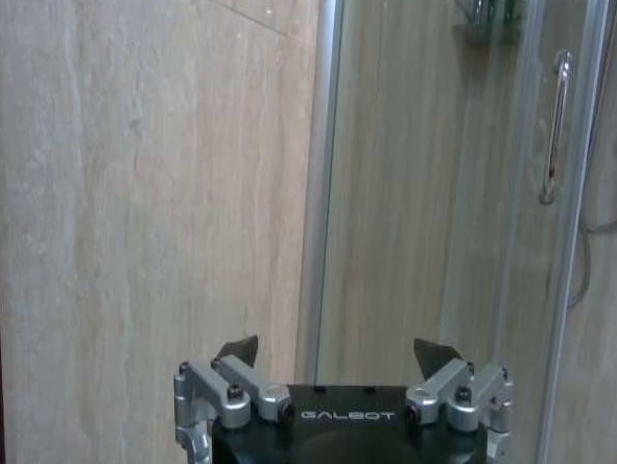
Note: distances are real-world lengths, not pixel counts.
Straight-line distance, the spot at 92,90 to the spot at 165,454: 16.9 in.
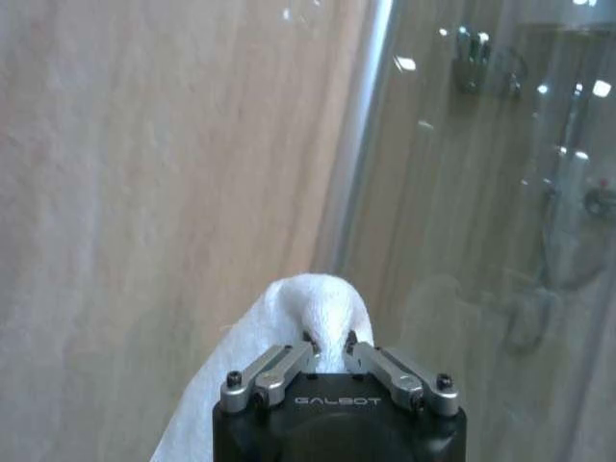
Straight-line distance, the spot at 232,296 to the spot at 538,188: 16.2 in.
